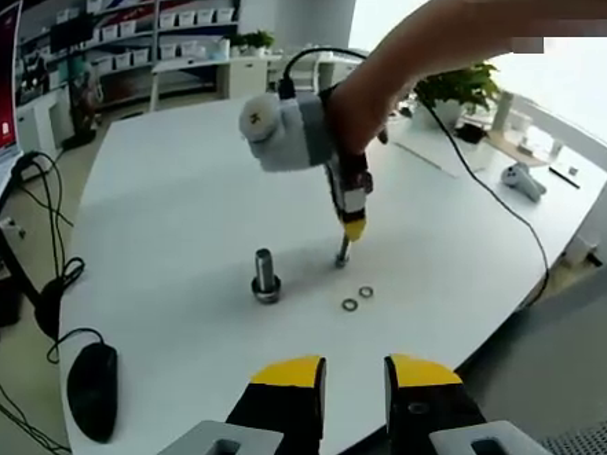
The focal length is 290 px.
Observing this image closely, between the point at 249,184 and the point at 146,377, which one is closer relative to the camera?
the point at 146,377

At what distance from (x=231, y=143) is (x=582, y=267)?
97.88 inches

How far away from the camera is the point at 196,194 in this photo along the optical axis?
0.524 metres

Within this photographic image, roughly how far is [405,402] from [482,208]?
0.590 meters

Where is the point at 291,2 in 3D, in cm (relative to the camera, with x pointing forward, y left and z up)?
(462.9, 46.7, 457.3)

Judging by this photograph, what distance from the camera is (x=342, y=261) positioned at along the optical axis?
1.285 feet

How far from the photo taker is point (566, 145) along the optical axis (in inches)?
60.24

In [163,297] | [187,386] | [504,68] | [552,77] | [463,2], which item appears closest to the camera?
[463,2]

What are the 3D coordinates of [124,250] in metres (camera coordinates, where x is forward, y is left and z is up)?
(0.396, 0.286, -0.036)

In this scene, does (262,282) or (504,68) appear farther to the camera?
(504,68)

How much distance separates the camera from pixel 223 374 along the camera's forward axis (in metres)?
0.264

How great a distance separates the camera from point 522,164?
0.632 m

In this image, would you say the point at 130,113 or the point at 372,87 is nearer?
the point at 372,87

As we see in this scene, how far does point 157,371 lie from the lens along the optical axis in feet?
0.842

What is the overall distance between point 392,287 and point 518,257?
26.7 centimetres

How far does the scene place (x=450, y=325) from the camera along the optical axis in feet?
1.027

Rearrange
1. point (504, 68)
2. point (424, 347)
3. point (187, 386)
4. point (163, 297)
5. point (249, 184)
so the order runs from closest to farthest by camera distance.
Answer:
1. point (187, 386)
2. point (424, 347)
3. point (163, 297)
4. point (249, 184)
5. point (504, 68)

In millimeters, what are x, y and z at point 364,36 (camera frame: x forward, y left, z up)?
(3804, -837, 3029)

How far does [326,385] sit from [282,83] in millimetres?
296

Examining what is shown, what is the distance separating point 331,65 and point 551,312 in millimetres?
3696

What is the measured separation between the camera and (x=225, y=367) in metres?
0.271

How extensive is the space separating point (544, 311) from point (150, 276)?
0.545 metres

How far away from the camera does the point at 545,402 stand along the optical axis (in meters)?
0.159
